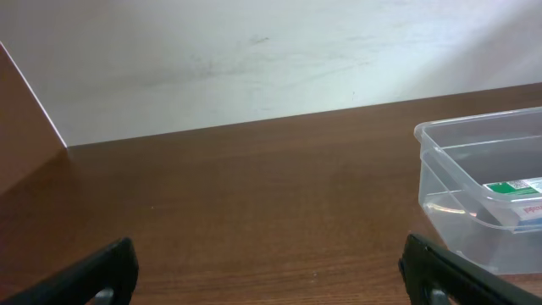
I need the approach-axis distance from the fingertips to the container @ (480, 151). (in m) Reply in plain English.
0.205 m forward.
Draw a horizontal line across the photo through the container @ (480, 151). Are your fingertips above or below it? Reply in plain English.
In the photo, the fingertips are below the container @ (480, 151).
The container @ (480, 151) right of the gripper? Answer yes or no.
Yes.
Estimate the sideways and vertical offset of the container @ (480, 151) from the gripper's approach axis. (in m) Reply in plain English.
Go 0.235 m right and 0.060 m down.
